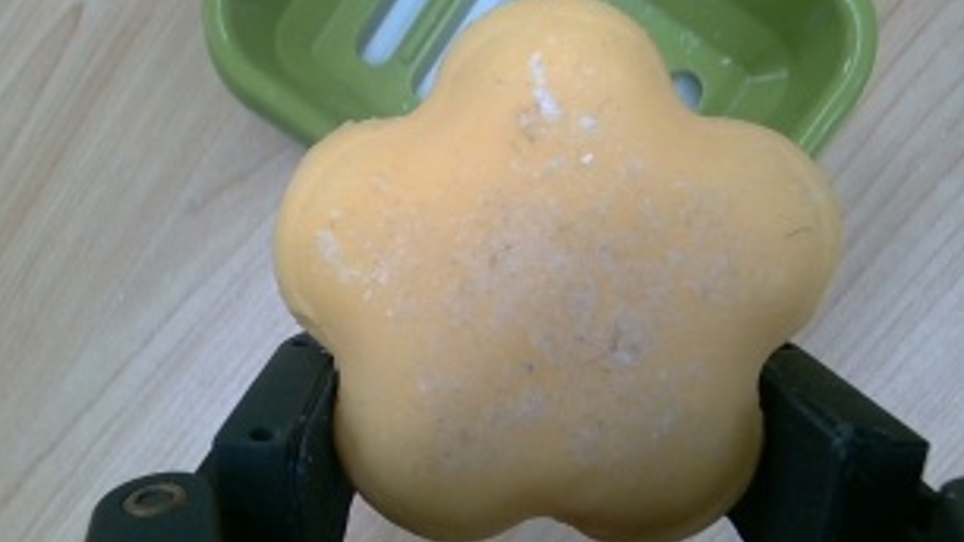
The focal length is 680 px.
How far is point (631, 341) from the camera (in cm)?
7.7
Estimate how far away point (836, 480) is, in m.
0.072
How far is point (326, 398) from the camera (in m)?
0.082
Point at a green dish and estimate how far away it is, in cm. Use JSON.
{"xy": [326, 51], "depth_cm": 17.1}
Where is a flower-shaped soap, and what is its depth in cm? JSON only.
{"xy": [559, 244], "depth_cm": 7.6}
